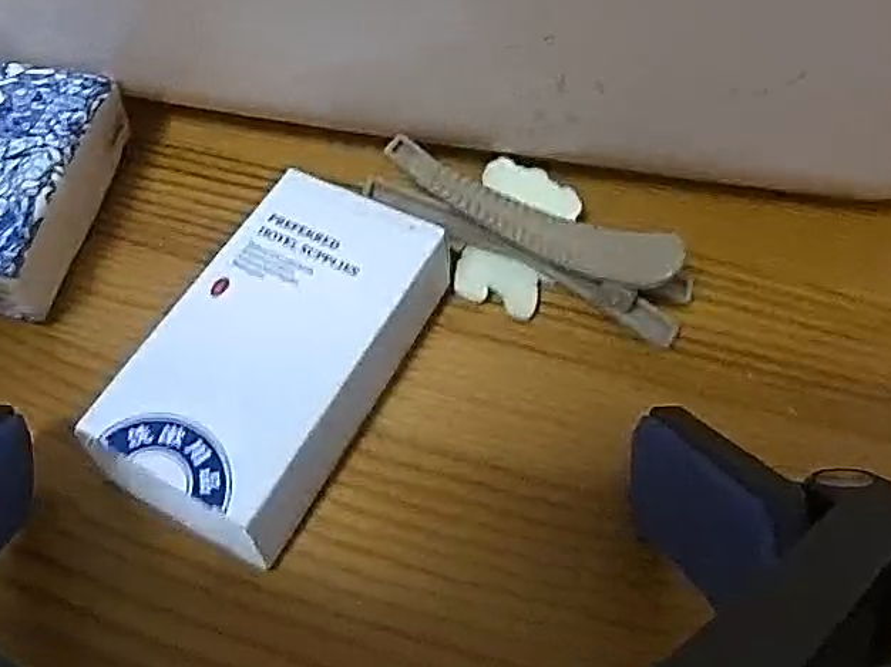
From the viewpoint of this photo, the white box at <246, 394> is 6.0 in away.
The width across the white box at <246, 394> works out to 1.3 in.
